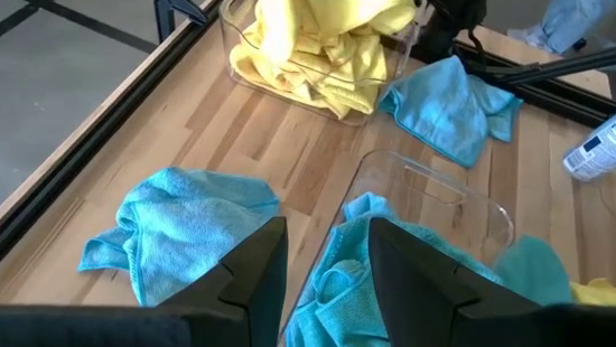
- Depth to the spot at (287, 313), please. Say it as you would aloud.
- Fifteen inches
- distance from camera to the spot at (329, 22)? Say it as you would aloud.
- Eighteen inches
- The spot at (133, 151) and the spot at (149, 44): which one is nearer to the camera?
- The spot at (133, 151)
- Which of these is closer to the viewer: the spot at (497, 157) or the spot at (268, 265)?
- The spot at (268, 265)
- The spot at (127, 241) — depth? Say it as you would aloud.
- Fifteen inches
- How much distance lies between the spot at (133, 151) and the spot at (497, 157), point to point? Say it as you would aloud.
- Twenty-one inches
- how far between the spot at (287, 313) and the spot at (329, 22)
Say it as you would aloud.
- Fourteen inches
